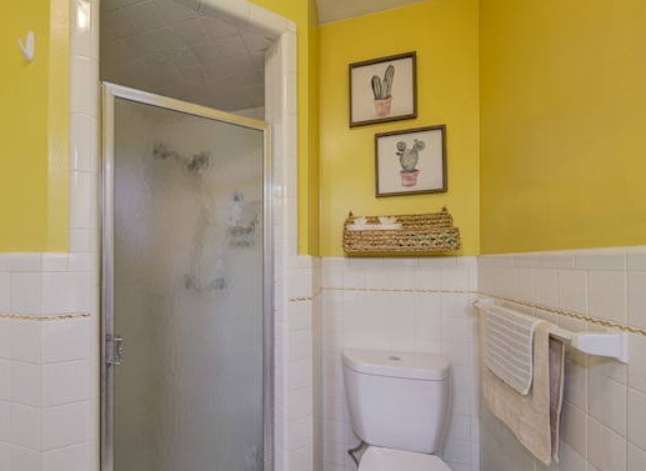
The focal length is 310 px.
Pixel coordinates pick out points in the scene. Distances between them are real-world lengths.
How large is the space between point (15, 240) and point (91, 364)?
0.42 m

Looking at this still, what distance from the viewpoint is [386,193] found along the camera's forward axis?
1588 millimetres

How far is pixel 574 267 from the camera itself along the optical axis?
848mm

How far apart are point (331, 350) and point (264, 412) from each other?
1.55 feet

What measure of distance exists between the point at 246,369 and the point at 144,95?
1073 mm

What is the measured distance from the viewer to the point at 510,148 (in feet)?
4.14

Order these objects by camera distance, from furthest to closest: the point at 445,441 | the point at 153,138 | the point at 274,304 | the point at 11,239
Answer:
the point at 445,441 > the point at 274,304 > the point at 153,138 > the point at 11,239

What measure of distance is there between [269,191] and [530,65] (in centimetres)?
99

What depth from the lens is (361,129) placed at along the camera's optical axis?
64.7 inches

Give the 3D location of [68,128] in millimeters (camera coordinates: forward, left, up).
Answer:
(824, 731, 306)

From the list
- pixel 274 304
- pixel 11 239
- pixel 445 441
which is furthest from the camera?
pixel 445 441

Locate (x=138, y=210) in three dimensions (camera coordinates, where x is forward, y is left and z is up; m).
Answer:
(0.98, 0.63, 0.08)

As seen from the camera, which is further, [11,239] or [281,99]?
[281,99]

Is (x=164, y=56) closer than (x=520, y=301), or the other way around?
(x=520, y=301)

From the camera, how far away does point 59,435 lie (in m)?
0.76

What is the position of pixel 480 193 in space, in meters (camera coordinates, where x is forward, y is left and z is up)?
(1.54, -0.73, 0.19)

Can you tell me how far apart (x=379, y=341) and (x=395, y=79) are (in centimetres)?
131

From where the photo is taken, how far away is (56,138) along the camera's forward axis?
2.67ft

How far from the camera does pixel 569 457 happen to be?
84 centimetres

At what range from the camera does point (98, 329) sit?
85 cm

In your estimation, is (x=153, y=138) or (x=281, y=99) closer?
(x=153, y=138)

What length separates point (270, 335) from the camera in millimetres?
1232

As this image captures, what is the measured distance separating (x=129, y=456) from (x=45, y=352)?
45 cm
